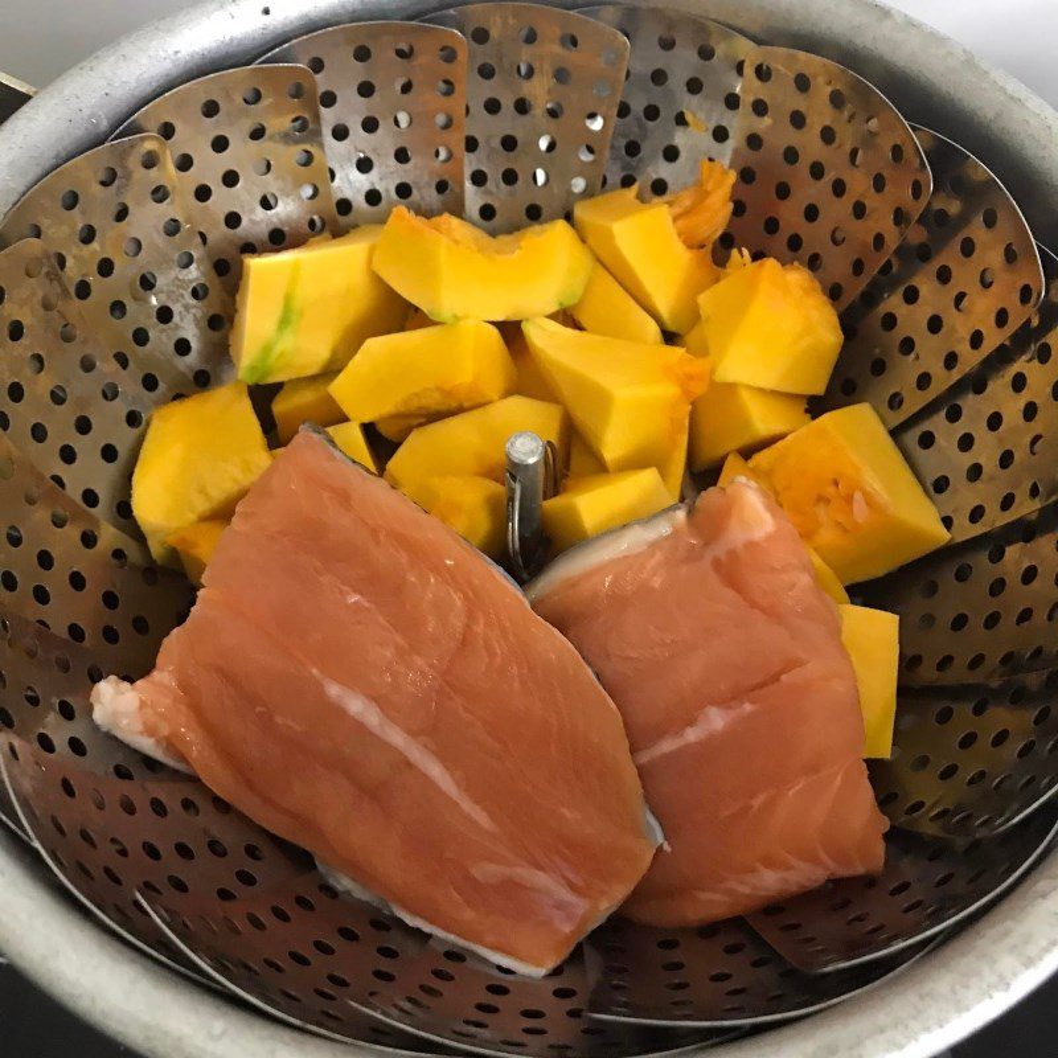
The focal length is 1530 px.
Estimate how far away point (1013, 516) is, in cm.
34.2
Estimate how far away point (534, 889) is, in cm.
31.1
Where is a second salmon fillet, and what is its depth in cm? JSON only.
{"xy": [398, 714], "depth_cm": 31.4}
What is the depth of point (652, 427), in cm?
35.6
